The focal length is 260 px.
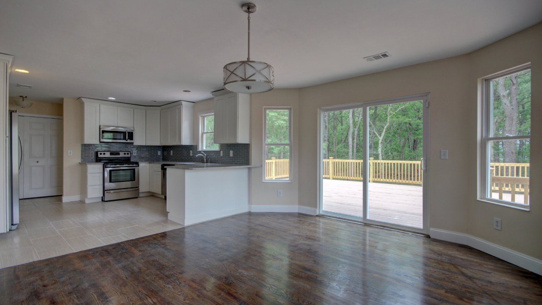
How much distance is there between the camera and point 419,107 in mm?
3621

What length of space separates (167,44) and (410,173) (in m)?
3.55

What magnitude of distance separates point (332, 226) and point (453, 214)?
5.09ft

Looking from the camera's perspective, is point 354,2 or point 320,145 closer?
point 354,2

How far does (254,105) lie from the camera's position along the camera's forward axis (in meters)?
4.93

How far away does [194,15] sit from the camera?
7.61 ft

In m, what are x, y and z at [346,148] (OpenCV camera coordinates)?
(1.24, -0.07, 4.36)

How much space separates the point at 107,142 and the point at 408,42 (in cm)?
652

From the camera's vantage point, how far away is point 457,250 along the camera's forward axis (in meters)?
3.03

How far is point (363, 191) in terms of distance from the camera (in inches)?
162

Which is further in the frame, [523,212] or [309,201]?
[309,201]

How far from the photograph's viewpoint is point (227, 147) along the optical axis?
5.47 metres

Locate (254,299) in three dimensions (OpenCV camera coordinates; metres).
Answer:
(-0.12, 1.12, 2.01)

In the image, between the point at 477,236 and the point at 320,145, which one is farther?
the point at 320,145

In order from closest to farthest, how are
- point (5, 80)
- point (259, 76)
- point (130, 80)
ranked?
point (259, 76) < point (5, 80) < point (130, 80)

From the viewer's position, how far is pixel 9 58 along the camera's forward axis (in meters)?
3.25

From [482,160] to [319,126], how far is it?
2.30m

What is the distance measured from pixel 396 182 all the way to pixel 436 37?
6.45 ft

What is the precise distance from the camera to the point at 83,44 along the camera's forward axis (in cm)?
295

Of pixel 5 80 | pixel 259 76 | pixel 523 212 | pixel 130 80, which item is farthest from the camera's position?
pixel 130 80

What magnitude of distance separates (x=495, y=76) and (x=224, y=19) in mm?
3036

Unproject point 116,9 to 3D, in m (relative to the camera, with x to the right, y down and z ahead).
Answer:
(-1.31, -1.21, 2.23)

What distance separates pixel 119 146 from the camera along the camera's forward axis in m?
6.73
